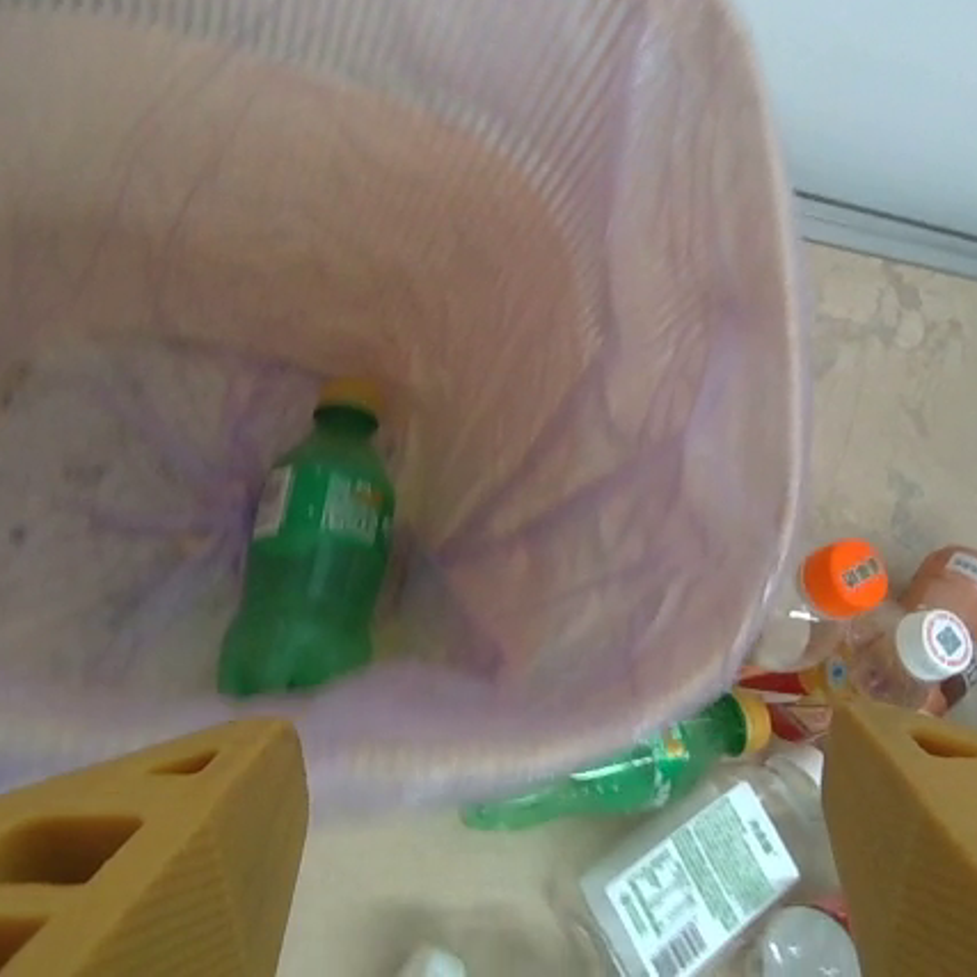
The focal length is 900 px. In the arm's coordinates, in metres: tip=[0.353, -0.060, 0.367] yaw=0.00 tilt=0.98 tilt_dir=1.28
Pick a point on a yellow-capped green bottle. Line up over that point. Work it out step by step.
Yellow-capped green bottle: pixel (296, 634)
Going straight down, the gripper lands at: (423, 784)
Gap right in the image ≈ 0.008 m (measured in the arm's xy plane; from this camera angle, the point appears left of the landing spot)
Gap up in the image ≈ 0.075 m
Image right, in the arm's axes = (cos(yaw), sin(yaw)) = (cos(0.00), sin(0.00)) = (1.000, 0.000)
Image up, in the arm's axes = (-sin(yaw), cos(yaw)) = (0.000, 1.000)
Move = gap right × image right + gap up × image up = 0.008 × (1.000, 0.000) + 0.075 × (0.000, 1.000) = (0.008, 0.075) m
Target = tip + move = (0.353, -0.060) + (0.008, 0.075) = (0.361, 0.015) m
Length of the move = √(0.008² + 0.075²) = 0.075 m
Lined up to begin with (within 0.02 m)? 0.075 ≥ 0.02, so no
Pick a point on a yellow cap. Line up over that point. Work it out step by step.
Yellow cap: pixel (342, 392)
Going straight down, the gripper lands at: (423, 784)
Gap right in the image ≈ 0.018 m (measured in the arm's xy plane; from this camera angle, the point appears left of the landing spot)
Gap up in the image ≈ 0.205 m
Image right, in the arm's axes = (cos(yaw), sin(yaw)) = (cos(0.00), sin(0.00)) = (1.000, 0.000)
Image up, in the arm's axes = (-sin(yaw), cos(yaw)) = (0.000, 1.000)
Move = gap right × image right + gap up × image up = 0.018 × (1.000, 0.000) + 0.205 × (0.000, 1.000) = (0.018, 0.205) m
Target = tip + move = (0.353, -0.060) + (0.018, 0.205) = (0.371, 0.145) m
Length of the move = √(0.018² + 0.205²) = 0.206 m
Lined up to begin with (within 0.02 m)? 0.206 ≥ 0.02, so no
